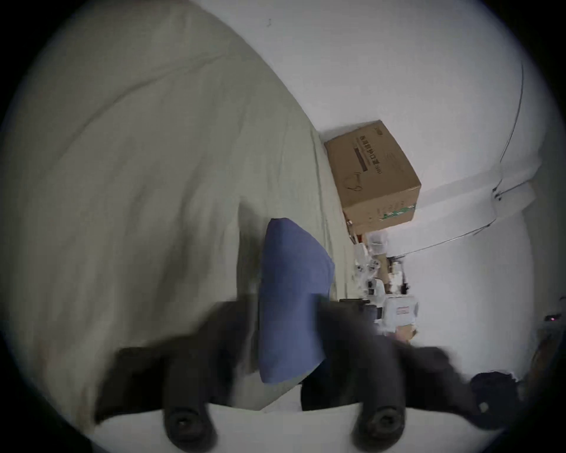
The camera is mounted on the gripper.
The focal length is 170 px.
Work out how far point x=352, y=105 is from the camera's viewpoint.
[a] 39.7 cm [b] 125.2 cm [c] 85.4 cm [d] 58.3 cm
[c] 85.4 cm
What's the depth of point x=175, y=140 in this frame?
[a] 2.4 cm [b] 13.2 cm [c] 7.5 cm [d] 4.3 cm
[b] 13.2 cm
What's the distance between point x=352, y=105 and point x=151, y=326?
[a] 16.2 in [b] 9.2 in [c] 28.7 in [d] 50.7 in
[d] 50.7 in
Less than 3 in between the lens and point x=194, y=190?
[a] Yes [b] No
[b] No
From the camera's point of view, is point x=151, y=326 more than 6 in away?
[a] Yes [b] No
[b] No
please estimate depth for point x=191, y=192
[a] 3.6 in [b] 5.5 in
[b] 5.5 in
